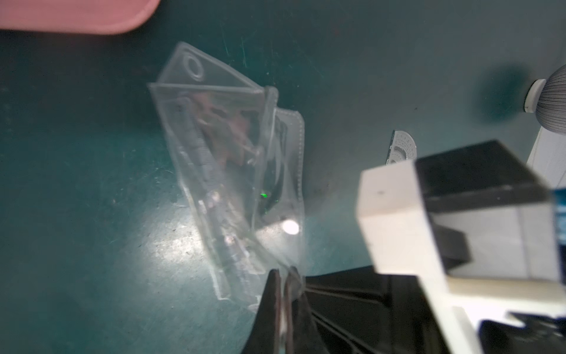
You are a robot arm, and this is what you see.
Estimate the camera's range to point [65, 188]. 0.110 metres.
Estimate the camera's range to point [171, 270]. 0.150 metres.
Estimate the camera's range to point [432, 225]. 0.062 metres.
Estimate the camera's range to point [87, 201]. 0.116 metres.
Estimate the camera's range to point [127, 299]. 0.143 metres.
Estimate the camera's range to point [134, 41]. 0.105 metres.
